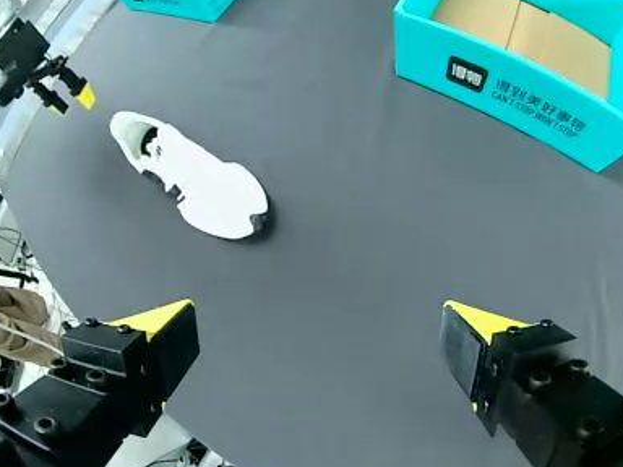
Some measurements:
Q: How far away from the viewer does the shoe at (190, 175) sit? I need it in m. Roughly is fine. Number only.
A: 0.44
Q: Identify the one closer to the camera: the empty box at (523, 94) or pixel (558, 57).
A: empty box at (523, 94)
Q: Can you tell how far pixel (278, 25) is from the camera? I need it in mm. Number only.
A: 549
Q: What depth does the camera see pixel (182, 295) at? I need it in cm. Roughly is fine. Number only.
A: 50
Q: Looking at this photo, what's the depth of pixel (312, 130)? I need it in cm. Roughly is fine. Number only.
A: 50
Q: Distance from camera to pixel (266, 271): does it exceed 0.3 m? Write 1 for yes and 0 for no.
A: 1
